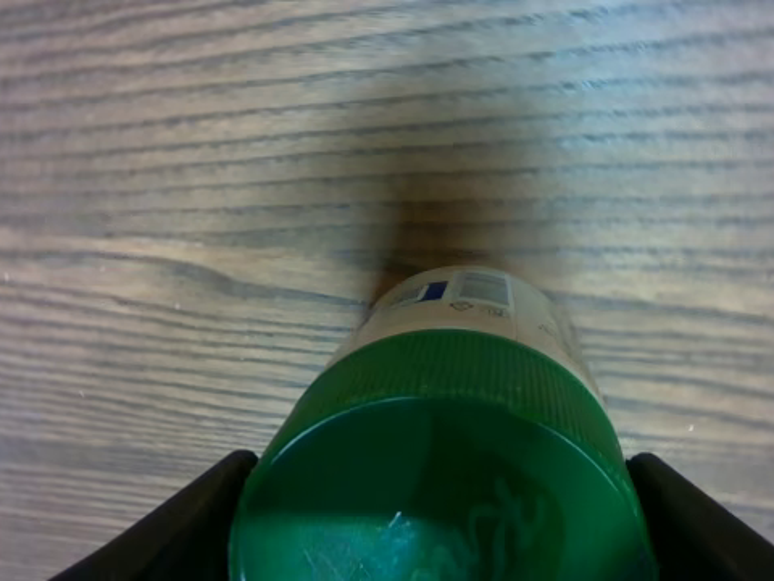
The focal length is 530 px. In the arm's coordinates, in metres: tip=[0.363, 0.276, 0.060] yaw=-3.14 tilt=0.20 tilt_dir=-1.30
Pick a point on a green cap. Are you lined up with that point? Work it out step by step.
Green cap: at (441, 473)
Going straight down, the gripper lands at: (447, 480)
Offset right in the picture ≈ 0.000 m
Offset up in the picture ≈ 0.017 m
Picture right, in the arm's axes = (cos(yaw), sin(yaw)) = (cos(-3.14), sin(-3.14)) = (-1.000, -0.002)
Picture up, in the arm's axes = (-sin(yaw), cos(yaw)) = (0.002, -1.000)
Move = offset right × picture right + offset up × picture up = 0.000 × (-1.000, -0.002) + 0.017 × (0.002, -1.000) = (0.000, -0.017) m
New position = tip + move = (0.363, 0.276) + (0.000, -0.017) = (0.363, 0.259) m
Distance to move = √(0.000² + (-0.017)²) = 0.017 m
Lined up (within 0.02 m)? 0.017 < 0.02, so yes
